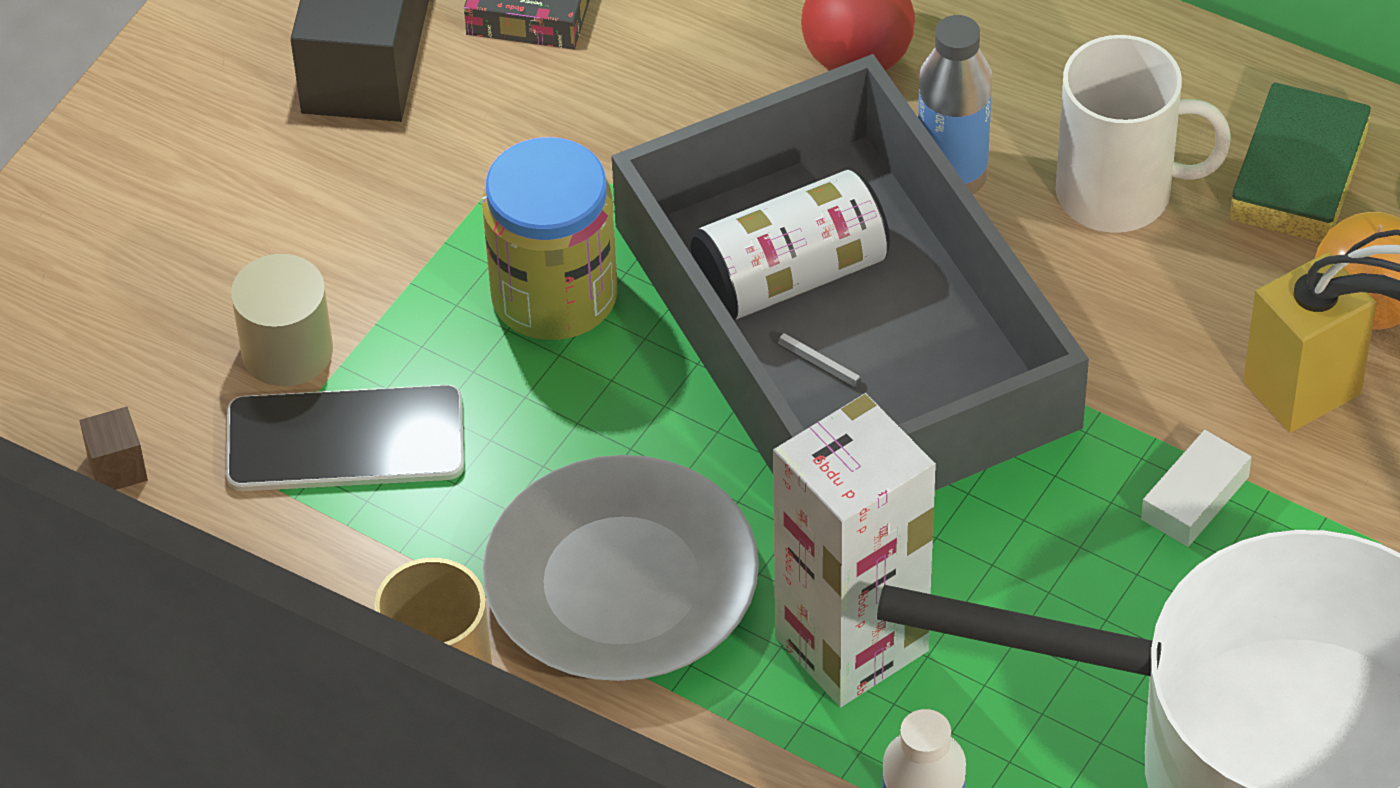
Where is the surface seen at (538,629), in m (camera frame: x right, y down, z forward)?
(-0.103, 0.150, 2.715)

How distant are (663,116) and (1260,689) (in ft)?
2.039

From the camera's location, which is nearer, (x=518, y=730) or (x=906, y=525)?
(x=518, y=730)

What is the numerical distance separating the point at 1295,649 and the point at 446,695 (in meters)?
0.816

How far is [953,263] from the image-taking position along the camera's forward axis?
2.904m

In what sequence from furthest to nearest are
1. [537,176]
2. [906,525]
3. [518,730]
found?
[537,176], [906,525], [518,730]

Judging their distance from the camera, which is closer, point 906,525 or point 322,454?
point 906,525

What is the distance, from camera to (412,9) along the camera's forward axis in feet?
9.840

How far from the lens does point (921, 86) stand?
2876 mm

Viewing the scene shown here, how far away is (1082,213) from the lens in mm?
2918

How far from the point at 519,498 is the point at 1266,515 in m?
0.487

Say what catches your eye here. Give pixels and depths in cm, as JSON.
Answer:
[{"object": "mug", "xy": [1125, 133], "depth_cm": 284.0}, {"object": "block", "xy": [1196, 488], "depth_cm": 275.9}]

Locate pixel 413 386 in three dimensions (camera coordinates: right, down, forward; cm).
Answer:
(-19.2, -0.5, 284.4)

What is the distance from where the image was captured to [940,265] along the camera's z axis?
2903 mm

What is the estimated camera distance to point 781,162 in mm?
2952

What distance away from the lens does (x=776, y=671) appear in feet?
8.879

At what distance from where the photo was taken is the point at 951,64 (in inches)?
112.17

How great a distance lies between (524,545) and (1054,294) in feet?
1.358
